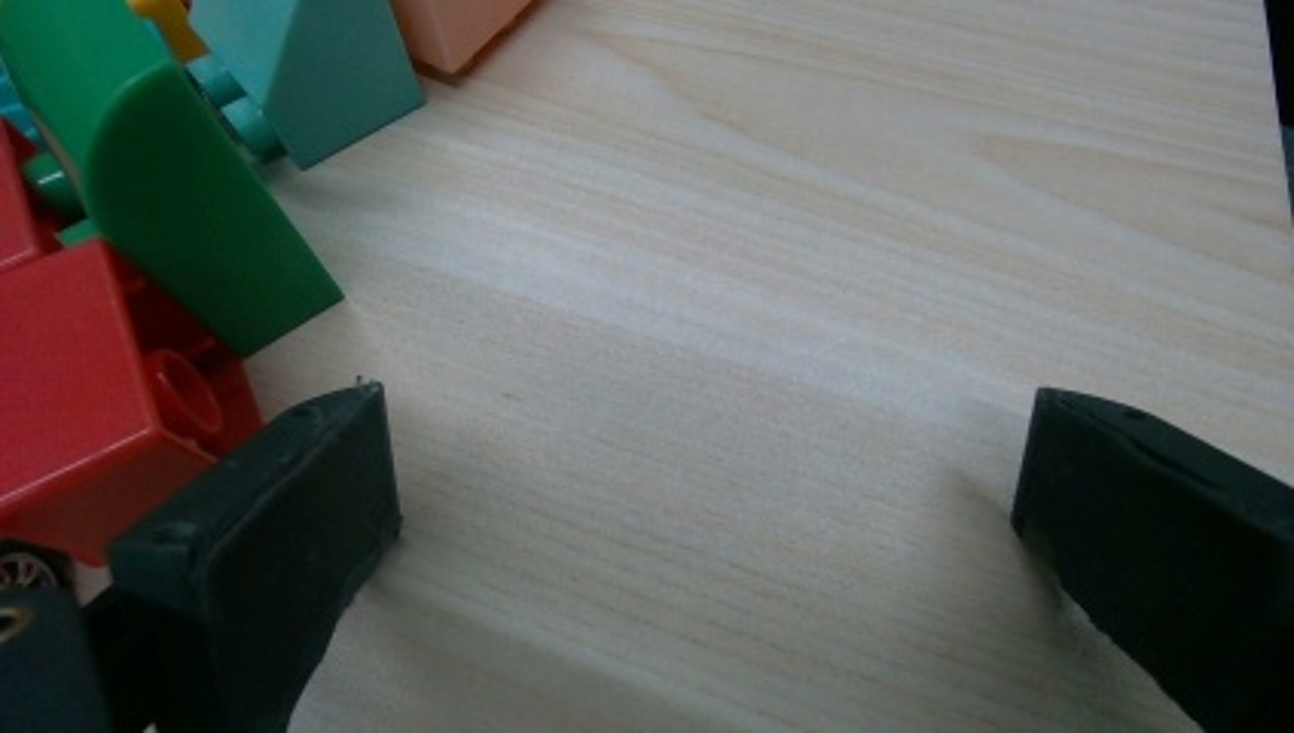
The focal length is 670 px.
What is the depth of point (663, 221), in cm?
12.4
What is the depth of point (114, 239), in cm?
8.3
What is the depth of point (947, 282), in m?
0.12
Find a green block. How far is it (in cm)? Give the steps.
Position in the image: (181, 206)
Endpoints: (85, 210), (212, 120)
Size in the image = sqrt((212 - 85)^2 + (210 - 120)^2) = 156 px
Physical size: about 1.8 cm
Distance from the camera = focal length * physical size / size in the image = 670 * 1.8 / 156 = 7.7 cm
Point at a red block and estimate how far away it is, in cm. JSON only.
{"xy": [126, 404], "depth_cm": 7.2}
